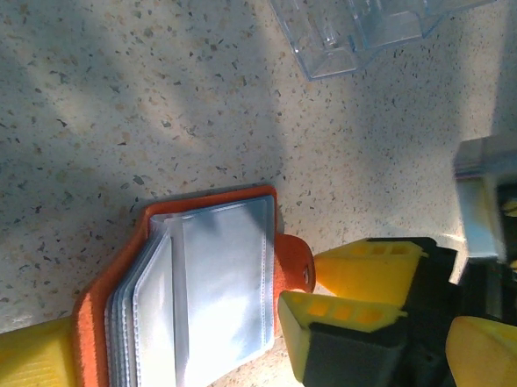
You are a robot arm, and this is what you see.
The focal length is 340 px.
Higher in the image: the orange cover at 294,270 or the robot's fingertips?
the orange cover at 294,270

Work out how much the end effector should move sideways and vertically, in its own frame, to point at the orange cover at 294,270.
10 millimeters to the right, then 50 millimeters down

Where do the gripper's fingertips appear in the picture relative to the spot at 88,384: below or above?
above

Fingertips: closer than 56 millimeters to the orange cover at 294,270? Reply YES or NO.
NO

